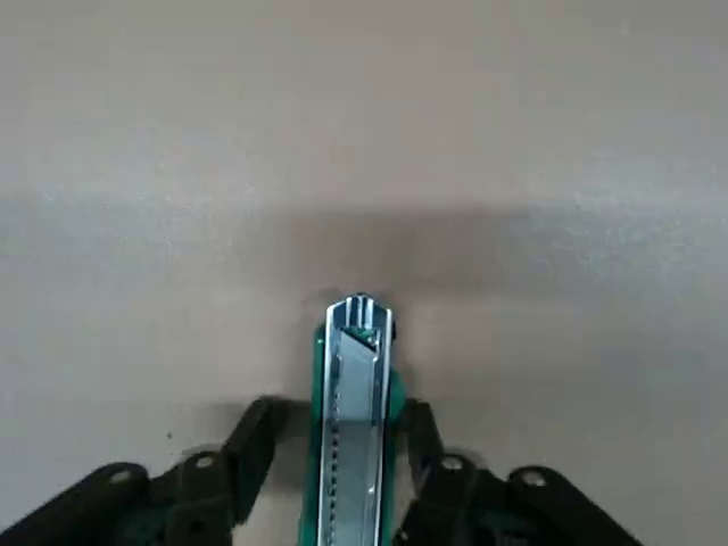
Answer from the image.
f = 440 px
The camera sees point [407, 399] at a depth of 6.1 in.
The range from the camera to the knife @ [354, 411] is 5.4 in.
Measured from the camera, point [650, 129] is 5.9 in away.
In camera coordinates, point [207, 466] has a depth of 4.1 in.
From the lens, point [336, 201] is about 5.9 in away.
